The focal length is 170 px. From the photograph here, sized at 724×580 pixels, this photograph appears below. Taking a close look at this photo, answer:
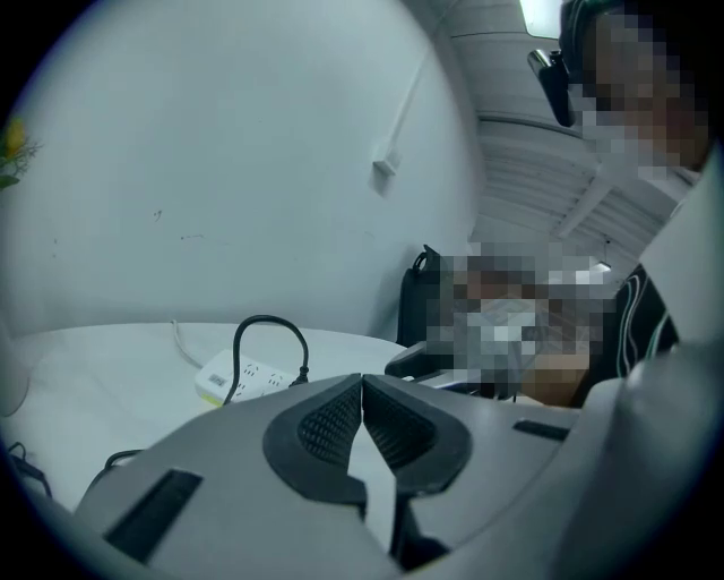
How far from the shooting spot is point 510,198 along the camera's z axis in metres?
1.858

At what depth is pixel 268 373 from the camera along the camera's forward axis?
0.240 m

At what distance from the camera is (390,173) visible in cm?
52.1

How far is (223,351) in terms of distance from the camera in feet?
0.764

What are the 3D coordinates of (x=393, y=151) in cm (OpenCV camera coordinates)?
(10.3, -45.3, 46.1)

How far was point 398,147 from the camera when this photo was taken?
1.725 ft

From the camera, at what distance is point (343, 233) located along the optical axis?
1.728ft

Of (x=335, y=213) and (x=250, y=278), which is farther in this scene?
(x=335, y=213)

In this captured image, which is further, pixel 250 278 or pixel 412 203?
pixel 412 203

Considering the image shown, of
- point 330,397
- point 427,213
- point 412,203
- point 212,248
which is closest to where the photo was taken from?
point 330,397

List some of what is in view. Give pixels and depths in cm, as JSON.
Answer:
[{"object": "strip", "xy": [244, 381], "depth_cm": 20.7}]

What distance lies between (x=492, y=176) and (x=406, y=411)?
280.0 centimetres

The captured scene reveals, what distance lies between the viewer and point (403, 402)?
0.229 feet

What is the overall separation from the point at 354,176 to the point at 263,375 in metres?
0.549

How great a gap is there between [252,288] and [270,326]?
0.111 metres

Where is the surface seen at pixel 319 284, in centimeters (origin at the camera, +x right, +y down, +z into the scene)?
(-13.5, -1.8, 54.1)

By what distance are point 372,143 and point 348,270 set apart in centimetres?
43.7

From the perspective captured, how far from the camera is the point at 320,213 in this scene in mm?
442
